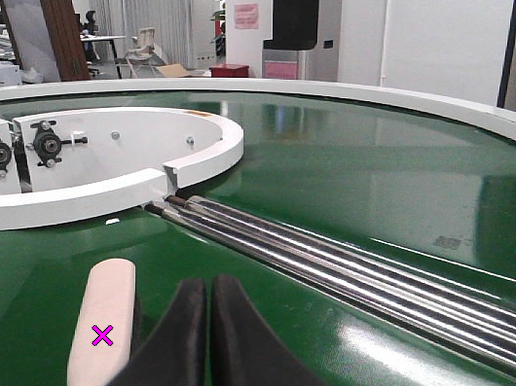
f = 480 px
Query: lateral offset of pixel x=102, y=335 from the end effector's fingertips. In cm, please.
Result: Left 6.4 centimeters
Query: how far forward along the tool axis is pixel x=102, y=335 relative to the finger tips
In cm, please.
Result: Approx. 14.9 centimeters
